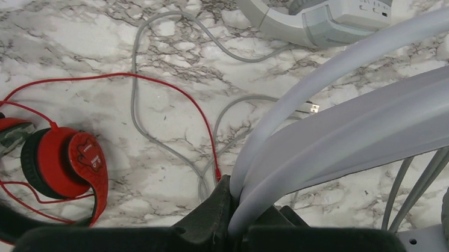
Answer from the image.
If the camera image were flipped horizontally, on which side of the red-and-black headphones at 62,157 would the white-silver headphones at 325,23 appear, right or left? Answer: left
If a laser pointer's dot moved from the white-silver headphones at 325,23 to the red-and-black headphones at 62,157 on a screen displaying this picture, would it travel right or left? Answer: left
